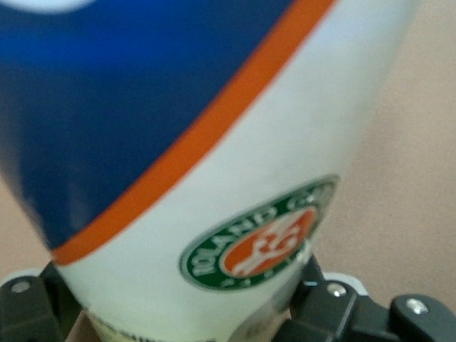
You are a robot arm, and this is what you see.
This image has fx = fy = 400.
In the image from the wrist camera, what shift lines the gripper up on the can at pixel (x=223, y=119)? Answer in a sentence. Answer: In its own frame, the gripper should go toward the can at pixel (x=223, y=119) by 1.2 cm right and 7.0 cm up.
